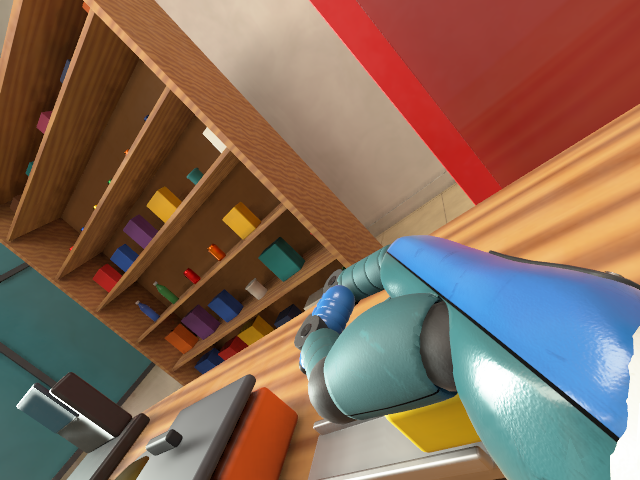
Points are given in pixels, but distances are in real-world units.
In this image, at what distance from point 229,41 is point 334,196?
5.173 feet

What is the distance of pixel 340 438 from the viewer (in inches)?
9.10

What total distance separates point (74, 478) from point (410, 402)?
3.144 ft

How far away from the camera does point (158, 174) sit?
224.3 centimetres

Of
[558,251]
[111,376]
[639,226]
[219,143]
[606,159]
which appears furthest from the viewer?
[111,376]

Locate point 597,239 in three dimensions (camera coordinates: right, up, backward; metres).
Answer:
(0.185, 0.000, -0.216)

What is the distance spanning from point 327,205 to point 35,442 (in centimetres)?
310.1

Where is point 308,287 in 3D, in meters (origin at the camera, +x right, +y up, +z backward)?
(-0.086, -0.355, -2.408)

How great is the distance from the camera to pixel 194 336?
2.751m

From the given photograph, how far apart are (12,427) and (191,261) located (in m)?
1.961

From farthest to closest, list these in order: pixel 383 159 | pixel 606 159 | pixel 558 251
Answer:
pixel 383 159 → pixel 606 159 → pixel 558 251

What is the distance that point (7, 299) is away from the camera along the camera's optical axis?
2.990 m

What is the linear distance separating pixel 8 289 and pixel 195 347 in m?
1.999

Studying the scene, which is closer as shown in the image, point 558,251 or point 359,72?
point 558,251

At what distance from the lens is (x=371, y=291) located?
0.152m

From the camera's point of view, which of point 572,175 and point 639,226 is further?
point 572,175

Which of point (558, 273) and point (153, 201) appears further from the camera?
point (153, 201)

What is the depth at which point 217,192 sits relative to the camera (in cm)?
219.4

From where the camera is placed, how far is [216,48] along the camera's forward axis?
2546 mm

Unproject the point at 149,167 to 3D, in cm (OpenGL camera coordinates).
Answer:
(-109.2, 46.4, -206.7)

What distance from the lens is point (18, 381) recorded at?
9.029 ft

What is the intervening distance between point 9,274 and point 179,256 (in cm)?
190.6

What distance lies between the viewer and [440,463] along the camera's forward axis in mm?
156
